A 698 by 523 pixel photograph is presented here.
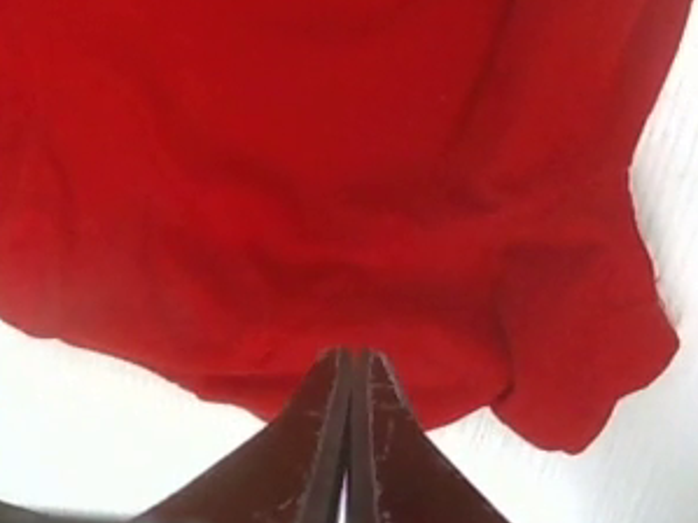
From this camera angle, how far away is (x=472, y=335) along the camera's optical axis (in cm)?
32.4

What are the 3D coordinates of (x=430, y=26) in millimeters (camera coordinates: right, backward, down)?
(27, -301, -77)

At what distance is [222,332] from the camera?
1.137 feet

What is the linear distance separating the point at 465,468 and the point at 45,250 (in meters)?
0.19

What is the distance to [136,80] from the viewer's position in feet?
1.07

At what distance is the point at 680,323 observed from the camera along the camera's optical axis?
32.8cm

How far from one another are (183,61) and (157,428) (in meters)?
0.16

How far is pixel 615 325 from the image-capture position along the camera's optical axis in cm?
31.0

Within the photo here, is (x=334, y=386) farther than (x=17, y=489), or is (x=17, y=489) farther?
(x=17, y=489)

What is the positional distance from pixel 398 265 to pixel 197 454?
0.424ft

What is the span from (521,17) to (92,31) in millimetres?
150

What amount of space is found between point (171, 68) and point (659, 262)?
0.18m

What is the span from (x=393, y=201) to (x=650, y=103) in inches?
3.60

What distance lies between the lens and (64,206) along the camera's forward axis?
34.5cm

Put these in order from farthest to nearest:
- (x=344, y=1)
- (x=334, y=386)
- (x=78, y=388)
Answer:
(x=78, y=388), (x=344, y=1), (x=334, y=386)

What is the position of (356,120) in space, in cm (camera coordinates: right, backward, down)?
(0.2, -31.7, -4.9)

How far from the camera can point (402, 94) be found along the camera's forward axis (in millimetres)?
311

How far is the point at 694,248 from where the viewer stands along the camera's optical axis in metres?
0.32

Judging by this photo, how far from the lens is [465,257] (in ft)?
1.05

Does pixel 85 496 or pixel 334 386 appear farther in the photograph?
pixel 85 496

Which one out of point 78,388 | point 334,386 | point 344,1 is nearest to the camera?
point 334,386

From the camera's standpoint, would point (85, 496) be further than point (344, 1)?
Yes

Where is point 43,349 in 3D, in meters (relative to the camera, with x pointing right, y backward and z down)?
(-0.128, -0.379, 0.036)
